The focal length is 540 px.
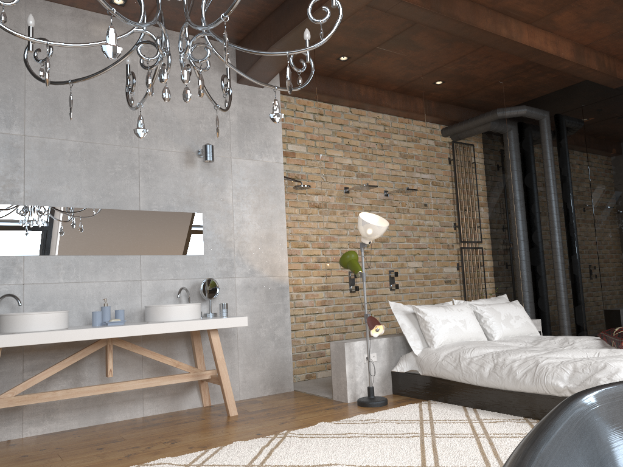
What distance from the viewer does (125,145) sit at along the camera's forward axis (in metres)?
4.54

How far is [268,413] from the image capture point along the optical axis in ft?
14.0

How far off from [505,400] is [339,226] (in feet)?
6.58

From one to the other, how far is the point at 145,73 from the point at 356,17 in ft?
6.36

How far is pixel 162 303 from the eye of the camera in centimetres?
456

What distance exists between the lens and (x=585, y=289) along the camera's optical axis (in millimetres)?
6620

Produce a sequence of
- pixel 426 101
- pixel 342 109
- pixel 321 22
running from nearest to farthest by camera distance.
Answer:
1. pixel 321 22
2. pixel 342 109
3. pixel 426 101

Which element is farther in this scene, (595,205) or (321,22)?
(595,205)

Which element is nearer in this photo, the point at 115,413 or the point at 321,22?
the point at 321,22

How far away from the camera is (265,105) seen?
17.6 feet

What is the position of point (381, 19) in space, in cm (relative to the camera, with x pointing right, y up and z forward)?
(64, 194, 491)

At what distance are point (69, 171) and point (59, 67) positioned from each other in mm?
851

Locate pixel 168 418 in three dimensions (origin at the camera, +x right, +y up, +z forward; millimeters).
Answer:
(-1131, -1464, 4277)

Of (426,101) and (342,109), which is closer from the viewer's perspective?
(342,109)

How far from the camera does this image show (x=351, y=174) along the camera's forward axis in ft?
16.7

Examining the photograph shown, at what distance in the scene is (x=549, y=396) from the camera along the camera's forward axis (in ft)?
11.6

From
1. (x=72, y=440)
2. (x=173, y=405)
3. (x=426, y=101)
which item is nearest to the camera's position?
(x=72, y=440)

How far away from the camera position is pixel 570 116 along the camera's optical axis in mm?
6816

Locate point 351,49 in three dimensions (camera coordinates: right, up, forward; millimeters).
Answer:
(389, 1795, 5263)

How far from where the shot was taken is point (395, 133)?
17.9ft

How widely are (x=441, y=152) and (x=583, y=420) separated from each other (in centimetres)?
451

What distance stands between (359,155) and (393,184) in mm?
486

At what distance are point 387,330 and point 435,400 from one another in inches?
35.5
